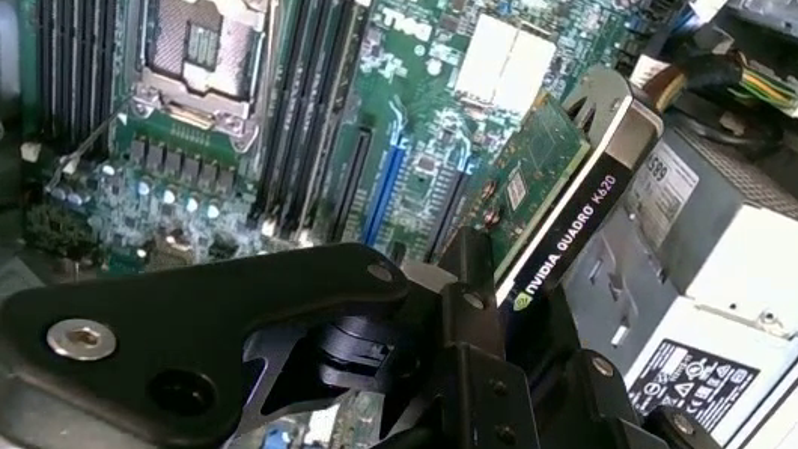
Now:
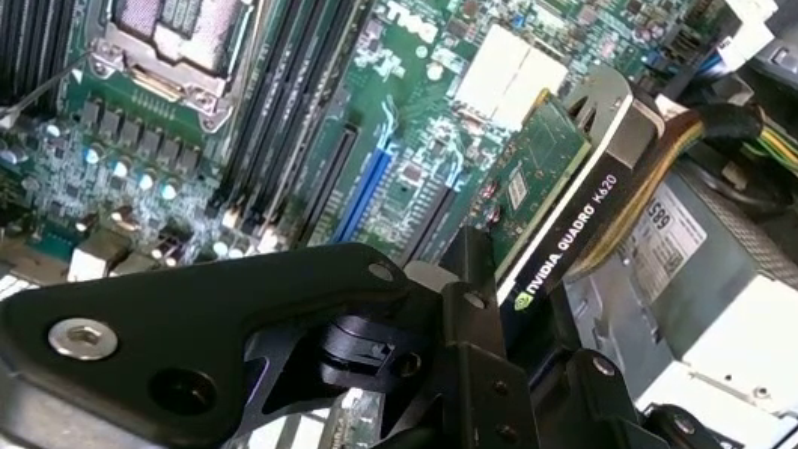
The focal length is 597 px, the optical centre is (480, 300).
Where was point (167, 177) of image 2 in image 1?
[210, 198]
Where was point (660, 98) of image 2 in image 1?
[642, 58]
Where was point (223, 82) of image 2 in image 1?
[247, 104]
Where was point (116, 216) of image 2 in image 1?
[170, 239]
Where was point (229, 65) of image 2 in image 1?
[250, 89]
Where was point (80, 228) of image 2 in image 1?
[141, 254]
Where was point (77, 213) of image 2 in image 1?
[137, 241]
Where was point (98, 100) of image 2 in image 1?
[143, 137]
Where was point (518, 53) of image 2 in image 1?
[508, 37]
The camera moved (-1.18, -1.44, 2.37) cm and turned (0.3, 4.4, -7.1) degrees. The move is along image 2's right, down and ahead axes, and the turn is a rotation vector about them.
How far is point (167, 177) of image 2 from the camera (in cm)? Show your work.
Same point in image 1: (210, 198)
Lens distortion: small
Corrected for the turn = (210, 198) rotated by (-0.3, -4.4, 7.1) degrees = (168, 161)
Parallax in y = 161 - 177 = -16 px
Pixels from centre = 161 - 300 = -139 px
Depth = (focal length × move down - pixels from centre × move ahead) / parallax = (597 × (-1.44) - (-139) × 2.37) / (-16) = (-859.68 - (-329.43)) / (-16) = -530.25 / (-16) = 33.1 cm
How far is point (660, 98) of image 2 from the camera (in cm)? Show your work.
Same point in image 1: (642, 58)
Lens distortion: small
Corrected for the turn = (642, 58) rotated by (-0.3, -4.4, 7.1) degrees = (621, 85)
Parallax in x = 621 - 660 = -39 px
Pixels from centre = 621 - 480 = 141 px
Depth = (focal length × move right - pixels from centre × move ahead) / parallax = (597 × (-1.18) - 141 × 2.37) / (-39) = (-704.46 - 334.17) / (-39) = -1038.63 / (-39) = 26.6 cm
